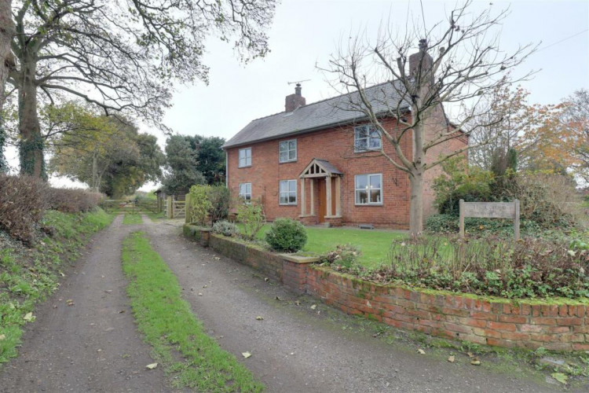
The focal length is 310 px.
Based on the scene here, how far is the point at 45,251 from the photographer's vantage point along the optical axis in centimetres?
712

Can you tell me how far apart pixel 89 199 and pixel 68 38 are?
12647mm

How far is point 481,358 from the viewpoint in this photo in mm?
3375

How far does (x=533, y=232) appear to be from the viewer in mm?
9984

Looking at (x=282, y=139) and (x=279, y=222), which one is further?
(x=282, y=139)

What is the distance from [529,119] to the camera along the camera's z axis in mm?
19438

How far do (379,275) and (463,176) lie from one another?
1004 cm

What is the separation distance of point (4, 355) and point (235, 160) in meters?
20.8

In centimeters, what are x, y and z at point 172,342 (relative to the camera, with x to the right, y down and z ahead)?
(-149, 177, 374)

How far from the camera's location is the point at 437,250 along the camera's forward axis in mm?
4676

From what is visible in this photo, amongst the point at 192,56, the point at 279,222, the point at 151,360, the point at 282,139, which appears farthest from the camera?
the point at 282,139

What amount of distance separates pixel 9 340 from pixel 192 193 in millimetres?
10210

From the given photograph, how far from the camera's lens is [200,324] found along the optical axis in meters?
4.35

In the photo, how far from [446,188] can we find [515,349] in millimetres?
10764

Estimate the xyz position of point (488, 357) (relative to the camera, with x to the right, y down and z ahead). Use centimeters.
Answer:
(213, 176, 338)

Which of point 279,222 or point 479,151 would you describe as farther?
point 479,151

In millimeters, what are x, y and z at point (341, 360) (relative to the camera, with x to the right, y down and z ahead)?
(521, 1825, 3430)

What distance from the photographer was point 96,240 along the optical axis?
39.2 feet

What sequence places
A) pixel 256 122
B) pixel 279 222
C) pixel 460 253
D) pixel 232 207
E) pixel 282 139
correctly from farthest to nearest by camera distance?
pixel 256 122, pixel 282 139, pixel 232 207, pixel 279 222, pixel 460 253

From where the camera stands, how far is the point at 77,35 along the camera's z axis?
1116 centimetres

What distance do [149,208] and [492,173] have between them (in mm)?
35334

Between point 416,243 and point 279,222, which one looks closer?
point 416,243

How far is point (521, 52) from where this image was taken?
7.23 metres
